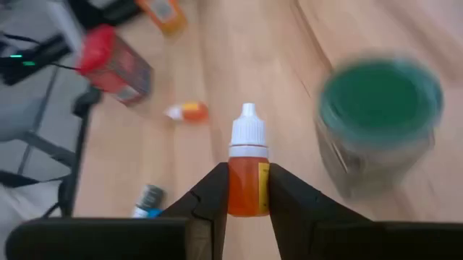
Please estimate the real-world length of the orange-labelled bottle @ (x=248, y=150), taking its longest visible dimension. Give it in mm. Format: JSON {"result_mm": 51}
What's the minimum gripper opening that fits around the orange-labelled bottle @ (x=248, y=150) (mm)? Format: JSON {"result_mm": 16}
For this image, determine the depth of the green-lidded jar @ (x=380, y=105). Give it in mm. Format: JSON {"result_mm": 94}
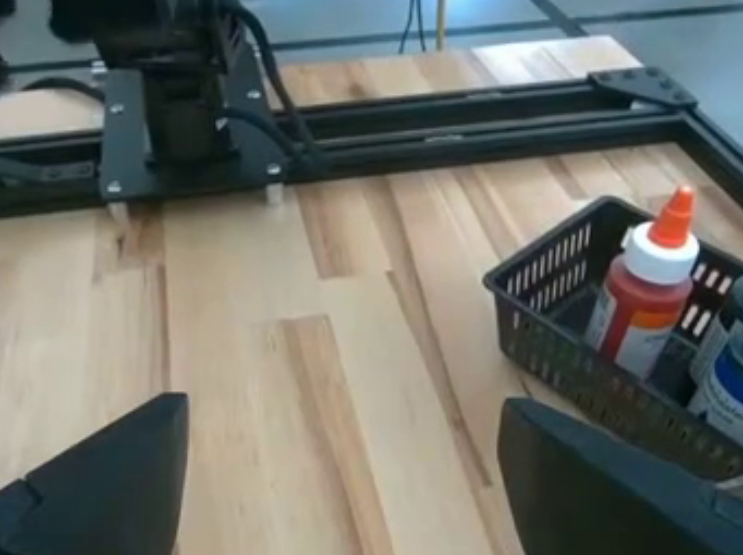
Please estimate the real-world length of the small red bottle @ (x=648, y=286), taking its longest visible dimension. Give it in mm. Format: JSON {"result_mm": 82}
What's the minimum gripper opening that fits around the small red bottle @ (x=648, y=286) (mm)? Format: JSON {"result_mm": 31}
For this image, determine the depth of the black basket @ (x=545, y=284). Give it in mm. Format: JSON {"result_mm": 387}
